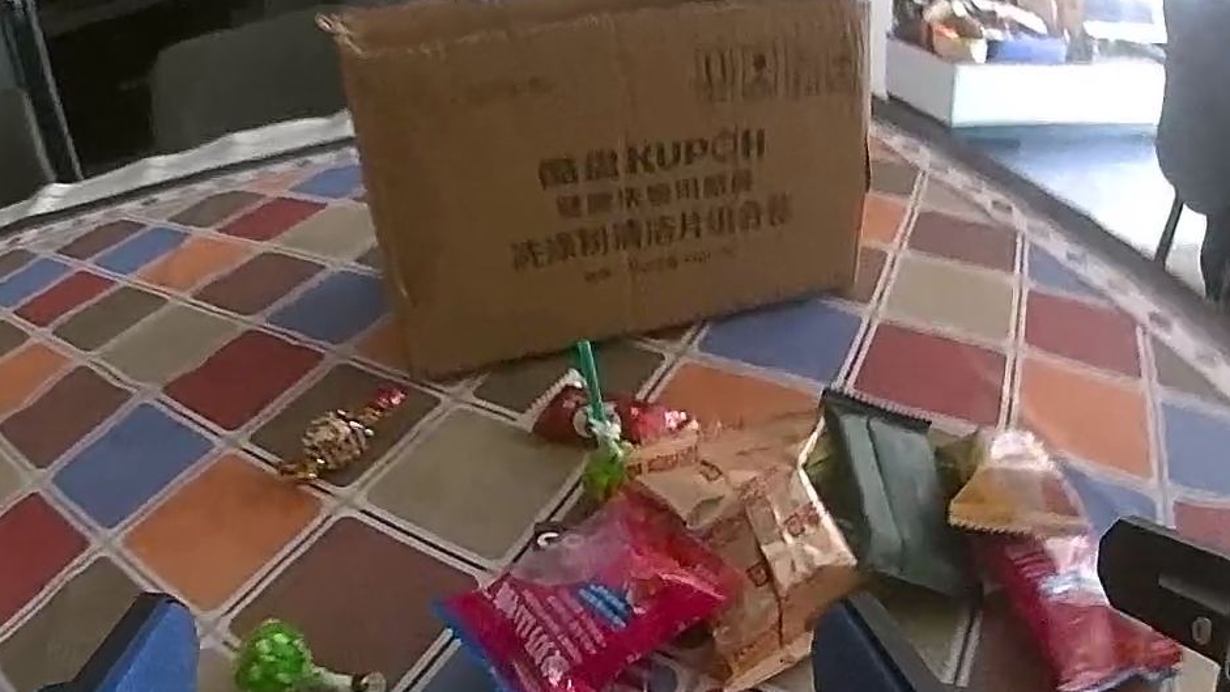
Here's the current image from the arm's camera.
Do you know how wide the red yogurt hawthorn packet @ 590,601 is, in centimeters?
Roughly 4.3 centimeters.
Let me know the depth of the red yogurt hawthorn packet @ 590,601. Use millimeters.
About 212 millimeters.
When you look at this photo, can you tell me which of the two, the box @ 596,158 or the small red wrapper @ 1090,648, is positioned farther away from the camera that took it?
the box
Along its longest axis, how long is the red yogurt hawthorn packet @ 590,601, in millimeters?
Probably 70 millimeters.
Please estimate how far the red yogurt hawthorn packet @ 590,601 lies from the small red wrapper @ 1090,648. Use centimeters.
The distance is about 15.4 centimeters.
